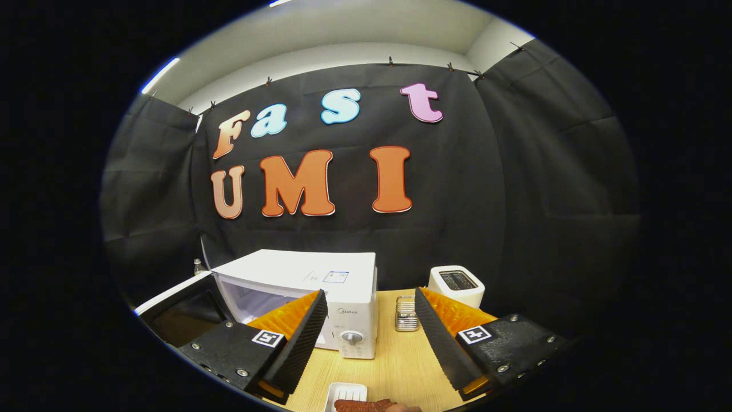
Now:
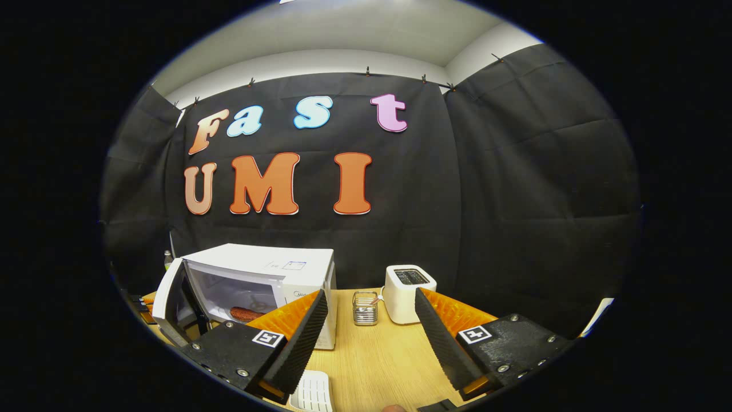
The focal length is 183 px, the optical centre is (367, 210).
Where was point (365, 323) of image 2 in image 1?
[406, 328]
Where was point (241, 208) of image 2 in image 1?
[274, 210]
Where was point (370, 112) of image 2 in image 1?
[402, 103]
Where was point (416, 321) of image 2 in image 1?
hidden
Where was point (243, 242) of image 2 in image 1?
[279, 246]
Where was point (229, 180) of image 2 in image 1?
[259, 182]
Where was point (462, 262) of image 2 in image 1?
[504, 260]
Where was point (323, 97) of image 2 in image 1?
[349, 90]
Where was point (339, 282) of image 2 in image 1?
[381, 286]
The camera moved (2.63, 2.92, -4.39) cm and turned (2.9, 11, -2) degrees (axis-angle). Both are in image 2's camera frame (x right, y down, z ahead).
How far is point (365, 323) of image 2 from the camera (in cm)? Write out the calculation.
Match in image 1: (406, 328)
Lens distortion: too large to triangulate
Depth ~ 42.2 cm
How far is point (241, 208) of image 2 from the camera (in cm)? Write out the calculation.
Match in image 1: (274, 210)
Lens distortion: too large to triangulate
Depth ~ 66.8 cm
